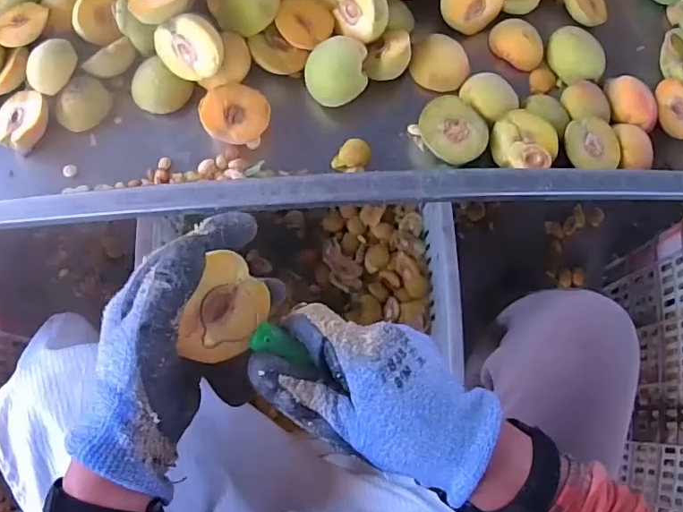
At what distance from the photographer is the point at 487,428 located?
0.870ft

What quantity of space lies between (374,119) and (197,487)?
1.192ft

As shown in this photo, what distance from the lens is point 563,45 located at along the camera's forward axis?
50.6 cm

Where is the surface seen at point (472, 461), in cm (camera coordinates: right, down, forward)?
(7.0, 9.8, 25.5)

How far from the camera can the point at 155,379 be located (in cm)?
25.6

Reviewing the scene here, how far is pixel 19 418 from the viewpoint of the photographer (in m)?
0.37

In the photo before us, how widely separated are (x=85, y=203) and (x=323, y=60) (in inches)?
9.46

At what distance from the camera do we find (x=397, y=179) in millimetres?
436

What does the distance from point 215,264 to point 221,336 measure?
0.126 feet

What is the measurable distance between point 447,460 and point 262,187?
0.26 m

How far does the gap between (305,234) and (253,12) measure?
1.064 feet

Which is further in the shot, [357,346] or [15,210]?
[15,210]

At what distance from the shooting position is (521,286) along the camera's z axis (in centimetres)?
91.7

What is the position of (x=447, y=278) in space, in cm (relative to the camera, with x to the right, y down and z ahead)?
(11.9, 2.3, 60.4)

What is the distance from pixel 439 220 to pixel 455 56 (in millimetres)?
192

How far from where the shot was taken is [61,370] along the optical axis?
1.299 ft

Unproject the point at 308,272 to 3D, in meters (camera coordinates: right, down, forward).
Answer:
(-0.042, 0.020, 0.704)

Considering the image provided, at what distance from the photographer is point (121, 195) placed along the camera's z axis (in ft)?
1.35

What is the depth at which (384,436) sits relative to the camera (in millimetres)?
262

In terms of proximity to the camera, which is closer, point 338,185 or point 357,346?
point 357,346
